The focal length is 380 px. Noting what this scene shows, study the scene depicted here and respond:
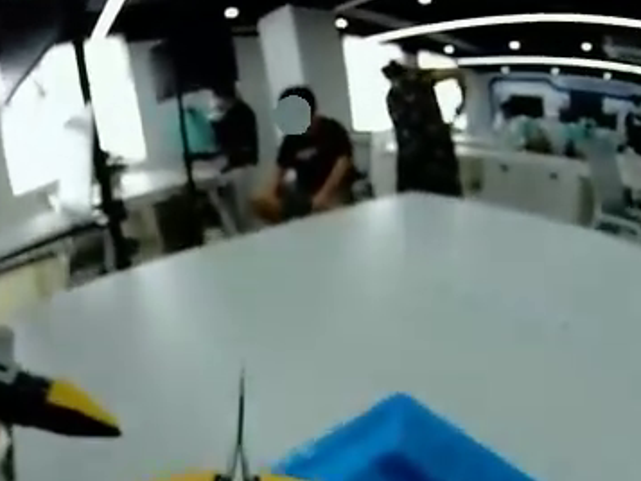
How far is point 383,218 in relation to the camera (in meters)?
0.939

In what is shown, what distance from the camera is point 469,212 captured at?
0.962m

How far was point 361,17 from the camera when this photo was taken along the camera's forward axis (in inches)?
168.67

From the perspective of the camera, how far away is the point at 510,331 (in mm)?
420

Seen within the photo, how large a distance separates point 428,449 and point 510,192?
2.647 metres

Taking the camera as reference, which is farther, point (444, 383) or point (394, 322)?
point (394, 322)

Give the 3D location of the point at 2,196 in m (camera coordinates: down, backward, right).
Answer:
(-0.595, -2.985, -3.292)

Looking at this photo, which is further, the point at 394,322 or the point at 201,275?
the point at 201,275

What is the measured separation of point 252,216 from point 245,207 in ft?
0.295

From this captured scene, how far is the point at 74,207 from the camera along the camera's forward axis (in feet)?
2.493

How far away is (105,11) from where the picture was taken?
2664 millimetres

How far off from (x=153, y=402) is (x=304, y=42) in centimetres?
413.3

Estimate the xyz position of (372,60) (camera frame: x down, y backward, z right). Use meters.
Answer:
(-2.573, -5.013, 0.855)

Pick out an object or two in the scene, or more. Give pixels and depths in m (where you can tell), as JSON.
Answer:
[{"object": "container", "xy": [372, 456], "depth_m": 0.244}, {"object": "tweezers", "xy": [239, 458]}]

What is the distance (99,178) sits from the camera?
815mm

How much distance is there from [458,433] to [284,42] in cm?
431.5

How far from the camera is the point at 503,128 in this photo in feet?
15.407

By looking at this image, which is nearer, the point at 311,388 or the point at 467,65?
the point at 311,388
